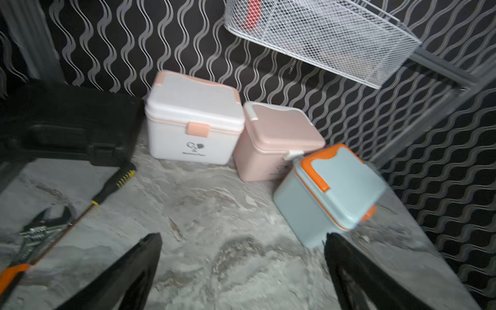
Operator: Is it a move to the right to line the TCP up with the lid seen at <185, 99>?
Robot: no
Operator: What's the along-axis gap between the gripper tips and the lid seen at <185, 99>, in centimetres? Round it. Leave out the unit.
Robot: 32
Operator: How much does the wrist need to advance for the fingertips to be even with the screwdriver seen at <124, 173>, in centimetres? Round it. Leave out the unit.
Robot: 24
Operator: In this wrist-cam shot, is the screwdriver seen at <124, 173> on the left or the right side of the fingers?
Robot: left
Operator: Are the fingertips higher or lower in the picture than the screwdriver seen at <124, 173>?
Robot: lower
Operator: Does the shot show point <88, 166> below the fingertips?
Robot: no
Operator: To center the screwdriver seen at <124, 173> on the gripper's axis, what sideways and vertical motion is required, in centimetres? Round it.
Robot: left: 25 and down: 12
